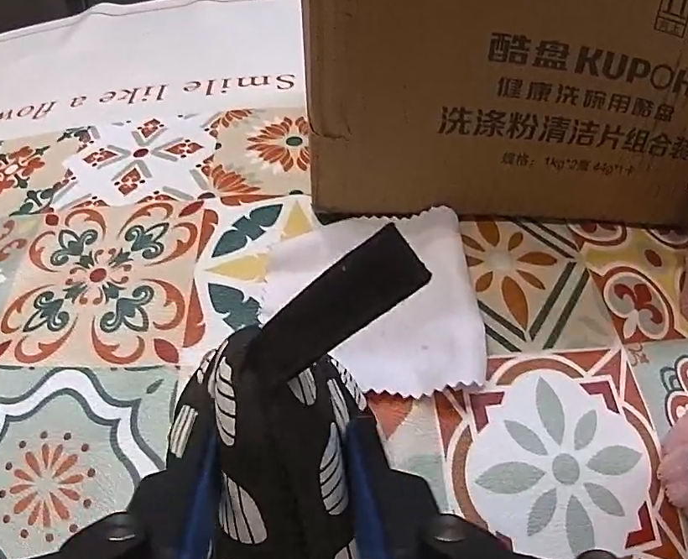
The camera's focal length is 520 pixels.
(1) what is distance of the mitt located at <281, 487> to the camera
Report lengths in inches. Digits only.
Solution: 3.8
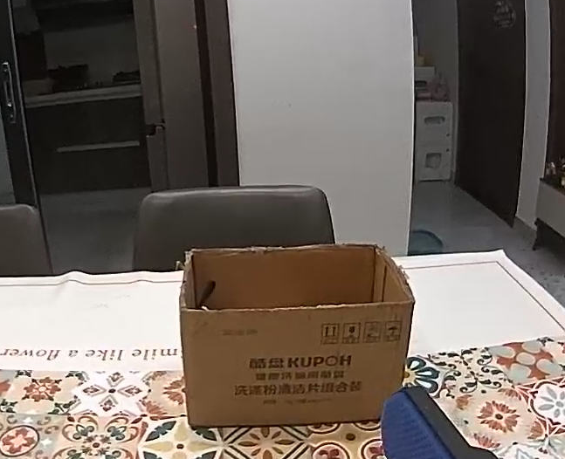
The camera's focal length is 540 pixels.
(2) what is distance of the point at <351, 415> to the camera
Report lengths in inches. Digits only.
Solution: 22.2
